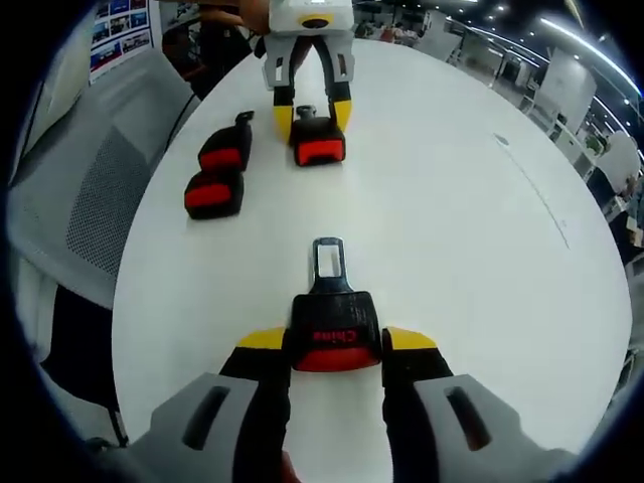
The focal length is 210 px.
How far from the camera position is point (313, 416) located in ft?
0.330

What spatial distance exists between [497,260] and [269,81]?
304 mm

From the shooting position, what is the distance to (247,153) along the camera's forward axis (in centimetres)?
20.1

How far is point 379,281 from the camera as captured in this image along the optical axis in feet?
0.506

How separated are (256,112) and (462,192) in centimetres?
33.4

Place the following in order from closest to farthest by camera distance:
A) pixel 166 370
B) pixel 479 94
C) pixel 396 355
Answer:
pixel 396 355 → pixel 166 370 → pixel 479 94

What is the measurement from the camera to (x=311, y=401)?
0.106 meters

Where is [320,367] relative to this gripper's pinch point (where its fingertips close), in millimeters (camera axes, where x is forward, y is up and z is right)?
(-21, -10, -8)

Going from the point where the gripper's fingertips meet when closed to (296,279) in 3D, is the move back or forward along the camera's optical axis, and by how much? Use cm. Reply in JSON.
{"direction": "forward", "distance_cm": 2.7}

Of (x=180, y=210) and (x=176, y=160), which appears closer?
(x=180, y=210)

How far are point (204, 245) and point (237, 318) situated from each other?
0.073 meters

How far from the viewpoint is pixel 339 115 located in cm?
21.1

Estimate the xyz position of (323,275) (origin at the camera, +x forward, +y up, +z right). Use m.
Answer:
(0.148, -0.025, -0.003)

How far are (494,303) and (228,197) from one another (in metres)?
0.255

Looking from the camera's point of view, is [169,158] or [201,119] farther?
[201,119]

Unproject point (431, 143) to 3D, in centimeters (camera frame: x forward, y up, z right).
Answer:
(26.4, 14.3, 15.2)

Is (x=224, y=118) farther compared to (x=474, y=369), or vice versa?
(x=224, y=118)

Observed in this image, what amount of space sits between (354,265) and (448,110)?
0.401 m

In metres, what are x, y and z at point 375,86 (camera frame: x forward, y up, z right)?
(0.348, 0.319, 0.099)

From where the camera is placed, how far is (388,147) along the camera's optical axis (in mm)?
251

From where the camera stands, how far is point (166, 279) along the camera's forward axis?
14.2cm

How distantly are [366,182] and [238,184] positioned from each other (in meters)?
0.125

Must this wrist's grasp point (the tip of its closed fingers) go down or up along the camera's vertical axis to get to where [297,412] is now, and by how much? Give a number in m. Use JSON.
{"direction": "down", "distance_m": 0.047}

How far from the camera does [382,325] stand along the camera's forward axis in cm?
13.6

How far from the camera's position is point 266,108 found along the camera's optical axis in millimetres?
306

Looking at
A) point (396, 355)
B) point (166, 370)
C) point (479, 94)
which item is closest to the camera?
point (396, 355)

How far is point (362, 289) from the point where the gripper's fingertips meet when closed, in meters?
0.042
